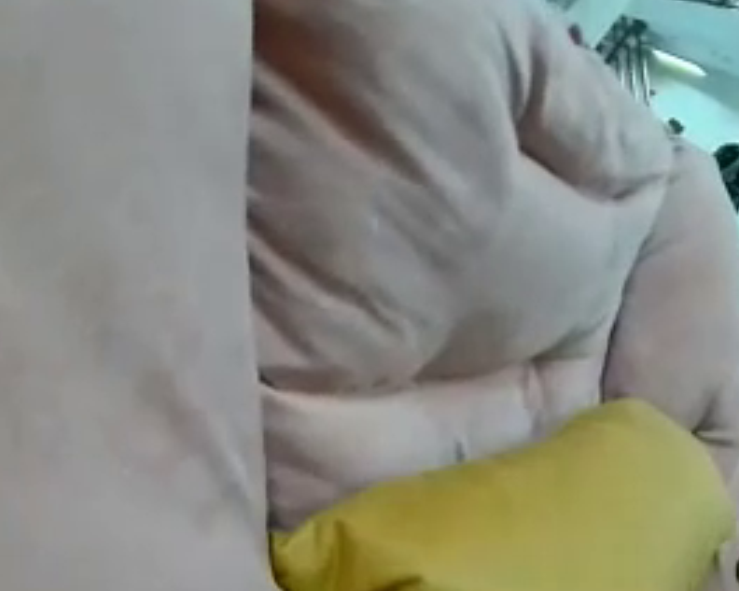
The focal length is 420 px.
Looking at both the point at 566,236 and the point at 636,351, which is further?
the point at 636,351

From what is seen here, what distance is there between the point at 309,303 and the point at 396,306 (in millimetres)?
40

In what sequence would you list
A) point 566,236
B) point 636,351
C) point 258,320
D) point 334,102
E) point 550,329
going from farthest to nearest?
point 636,351
point 550,329
point 566,236
point 258,320
point 334,102

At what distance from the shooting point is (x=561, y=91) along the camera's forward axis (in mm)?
209

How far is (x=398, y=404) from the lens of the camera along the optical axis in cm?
23.9

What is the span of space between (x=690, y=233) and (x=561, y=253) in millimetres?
234

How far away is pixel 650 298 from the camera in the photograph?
14.51 inches

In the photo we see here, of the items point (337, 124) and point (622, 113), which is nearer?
point (337, 124)

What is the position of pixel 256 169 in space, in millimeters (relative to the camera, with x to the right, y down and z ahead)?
(-43, -47, 173)

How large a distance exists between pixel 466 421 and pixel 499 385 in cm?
4.6

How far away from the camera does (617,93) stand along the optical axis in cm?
25.3

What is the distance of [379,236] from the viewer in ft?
0.623

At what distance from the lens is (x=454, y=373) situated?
281 millimetres

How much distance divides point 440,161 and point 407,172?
15mm

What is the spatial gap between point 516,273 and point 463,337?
0.161 ft

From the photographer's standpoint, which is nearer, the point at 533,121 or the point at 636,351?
the point at 533,121

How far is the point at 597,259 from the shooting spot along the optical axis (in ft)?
0.909

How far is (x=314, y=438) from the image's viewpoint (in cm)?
20.5

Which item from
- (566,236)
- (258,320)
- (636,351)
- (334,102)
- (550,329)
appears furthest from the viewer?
(636,351)

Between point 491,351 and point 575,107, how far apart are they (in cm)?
15.8

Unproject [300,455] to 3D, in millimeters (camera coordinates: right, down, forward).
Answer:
(-36, 74, 205)

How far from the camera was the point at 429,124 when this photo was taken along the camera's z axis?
176 mm

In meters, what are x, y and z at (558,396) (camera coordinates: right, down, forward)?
(0.161, 0.083, 0.337)
